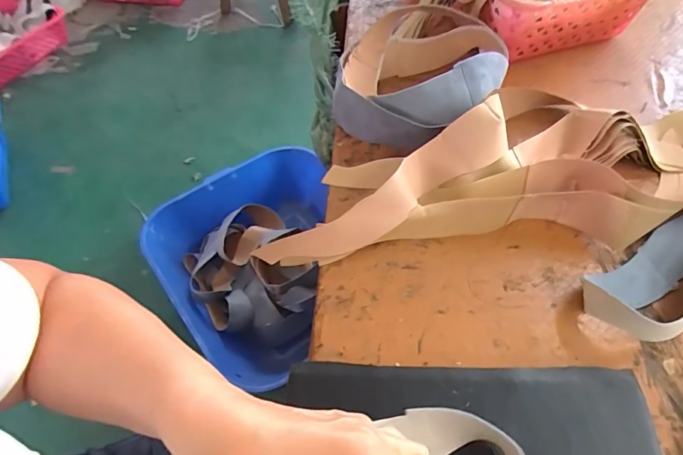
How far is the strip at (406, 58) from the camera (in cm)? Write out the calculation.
Opposite edges: (340, 127), (481, 21)
True size ≈ 23.7 cm
Size in pixels = √((481 - 340)² + (127 - 21)²) = 176 px
Focal length ≈ 440 px
Depth = focal length · true size / size in pixels = 440 · 23.7 / 176 = 59.2 cm
